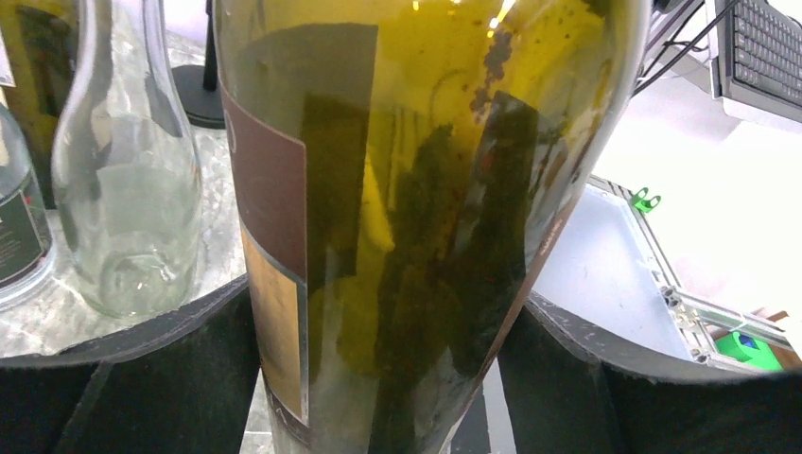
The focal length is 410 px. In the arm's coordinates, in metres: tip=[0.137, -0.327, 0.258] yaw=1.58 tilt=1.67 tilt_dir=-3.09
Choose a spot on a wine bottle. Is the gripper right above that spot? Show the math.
Wine bottle: at (37, 21)
Where the gripper would land: below the image
Offset right in the image ≈ -0.221 m
Offset up in the image ≈ 0.181 m
Image right, in the arm's axes = (cos(yaw), sin(yaw)) = (cos(1.58), sin(1.58)) = (-0.009, 1.000)
Image up, in the arm's axes = (-sin(yaw), cos(yaw)) = (-1.000, -0.009)
Move = offset right · image right + offset up · image up = -0.221 · (-0.009, 1.000) + 0.181 · (-1.000, -0.009) = (-0.179, -0.223) m
Goal = tip + move = (0.137, -0.327) + (-0.179, -0.223) = (-0.042, -0.550) m
Distance to move = √((-0.179)² + (-0.223)²) = 0.286 m
Lined up (within 0.02 m)? 0.286 ≥ 0.02, so no
